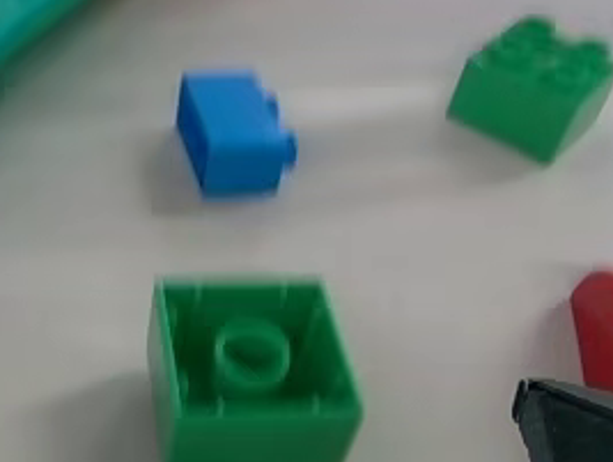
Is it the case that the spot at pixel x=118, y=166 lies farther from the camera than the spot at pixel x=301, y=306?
Yep.
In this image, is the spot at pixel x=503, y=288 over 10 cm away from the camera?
Yep.
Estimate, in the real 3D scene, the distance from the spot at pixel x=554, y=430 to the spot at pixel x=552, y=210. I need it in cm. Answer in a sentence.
My estimate is 14.5 cm.
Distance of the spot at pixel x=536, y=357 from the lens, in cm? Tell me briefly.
Roughly 19.9 cm.
